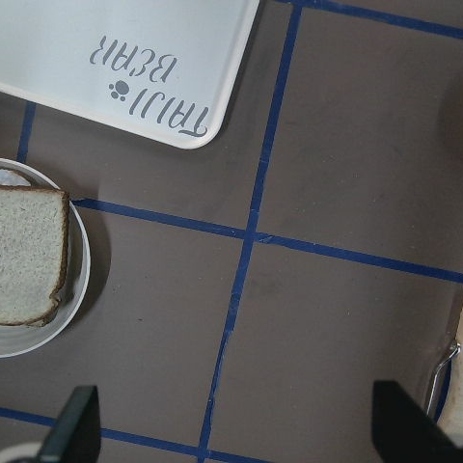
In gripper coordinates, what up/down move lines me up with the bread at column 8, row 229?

0.03 m up

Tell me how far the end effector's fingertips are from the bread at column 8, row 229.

0.33 m

